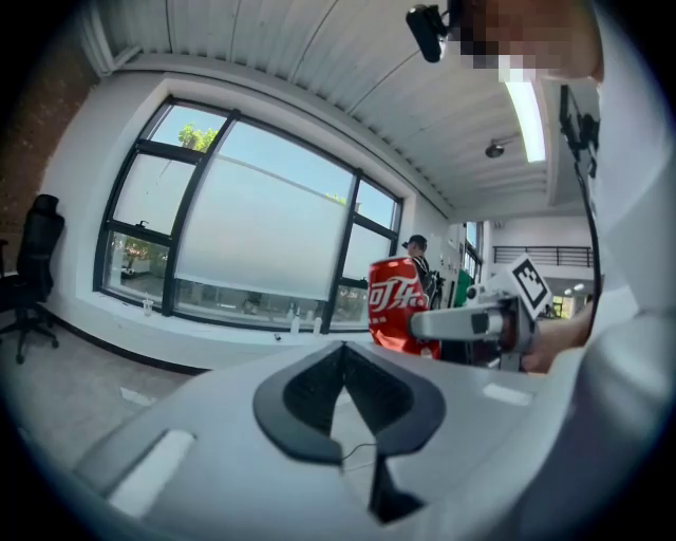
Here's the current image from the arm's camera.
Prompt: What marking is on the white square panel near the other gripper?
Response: A black-and-white square fiducial marker

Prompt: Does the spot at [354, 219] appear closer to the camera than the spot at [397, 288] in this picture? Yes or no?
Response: No

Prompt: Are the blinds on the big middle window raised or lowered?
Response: The blind is lowered over most of the window.

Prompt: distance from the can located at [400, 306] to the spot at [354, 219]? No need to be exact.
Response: My estimate is 1.8 m.

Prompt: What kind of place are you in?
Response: I'm in a bright indoor room with white walls and large windows.

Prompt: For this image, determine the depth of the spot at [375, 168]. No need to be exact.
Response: The spot at [375, 168] sits about 1.8 m away.

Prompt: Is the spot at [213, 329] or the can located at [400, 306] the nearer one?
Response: The closer one is the can located at [400, 306].

